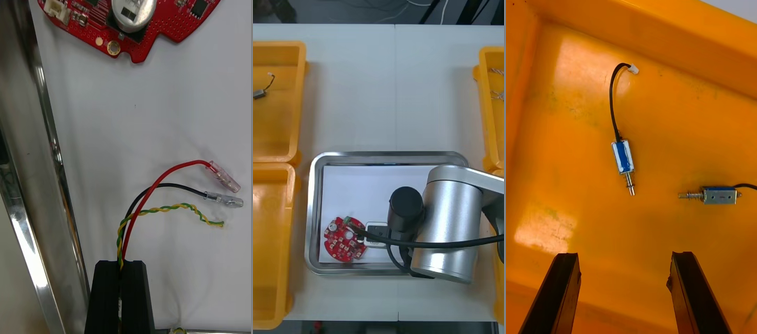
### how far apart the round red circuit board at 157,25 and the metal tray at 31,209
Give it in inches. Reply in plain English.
I'd say 4.0 in.

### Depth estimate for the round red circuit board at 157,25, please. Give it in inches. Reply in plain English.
About 3.5 in from the camera.

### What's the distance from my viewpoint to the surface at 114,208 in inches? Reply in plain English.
Estimated at 5.0 in.

